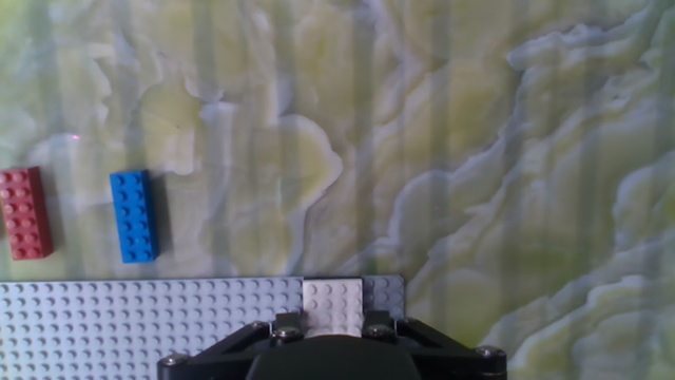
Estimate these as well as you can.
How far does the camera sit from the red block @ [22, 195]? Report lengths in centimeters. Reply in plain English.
From the lens, the red block @ [22, 195] is about 24.0 centimeters away.
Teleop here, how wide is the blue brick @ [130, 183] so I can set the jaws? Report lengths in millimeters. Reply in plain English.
Width-wise, the blue brick @ [130, 183] comes in at 18 millimeters.
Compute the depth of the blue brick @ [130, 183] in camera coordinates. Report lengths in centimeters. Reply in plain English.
The blue brick @ [130, 183] sits 24.0 centimeters from the camera.
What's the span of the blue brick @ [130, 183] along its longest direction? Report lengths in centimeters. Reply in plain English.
Measured end to end, the blue brick @ [130, 183] is approximately 4.7 centimeters.
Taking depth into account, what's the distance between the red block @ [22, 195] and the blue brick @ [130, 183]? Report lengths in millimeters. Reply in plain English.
Taking depth into account, the red block @ [22, 195] and the blue brick @ [130, 183] are 55 millimeters apart.
